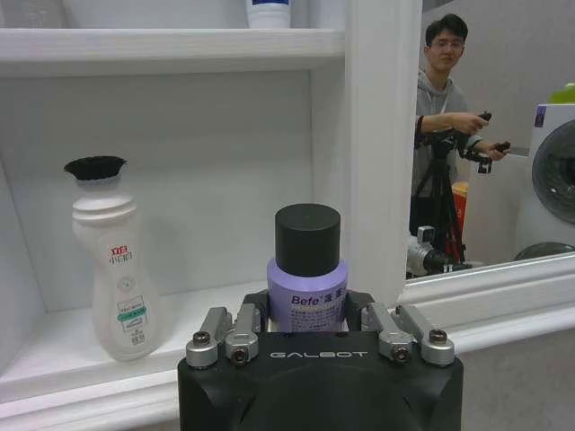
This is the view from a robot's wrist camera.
In terms of depth, which comes first from the camera: the black cap at (307, 270) or point (544, 118)?
the black cap at (307, 270)
Compute the depth of point (56, 105) in camera coordinates.
28.6 centimeters
What is the depth value of point (302, 224)?
17.0 centimeters
Find the depth of point (554, 365).
51.6 centimeters
How long would a straight line from the black cap at (307, 270) to point (554, 365) be?
55.0 centimeters
